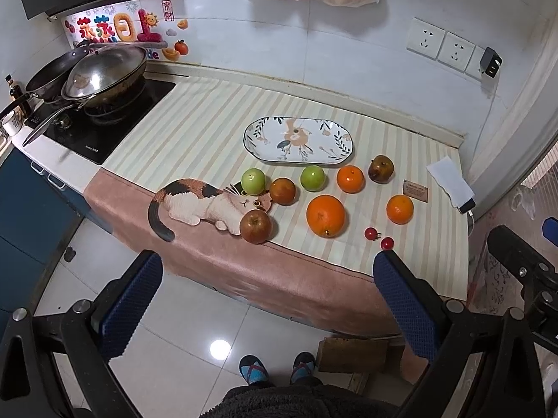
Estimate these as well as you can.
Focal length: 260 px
[INFO] real length of the plate (cm): 28.0
[INFO] the brown apple at [256, 223] aperture needed (cm): 6.1
[INFO] which nearer the green apple at [254, 181] vs the plate: green apple
[INFO] range to the brown apple at [256, 223] (cm): 46.8
